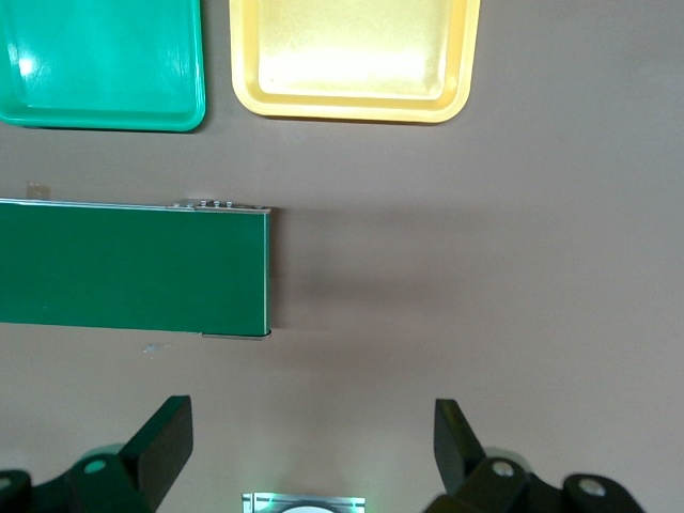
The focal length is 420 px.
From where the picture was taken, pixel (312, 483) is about 65.2 centimetres away.
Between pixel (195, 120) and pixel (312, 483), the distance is 56.0 centimetres.
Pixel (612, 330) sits 56.7 centimetres from the camera.
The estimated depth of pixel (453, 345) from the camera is 57.8 centimetres.
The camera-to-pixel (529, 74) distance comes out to 47.6 centimetres.
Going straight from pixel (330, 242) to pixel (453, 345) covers 22.6 centimetres.
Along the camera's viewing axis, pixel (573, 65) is 47.2 centimetres out.
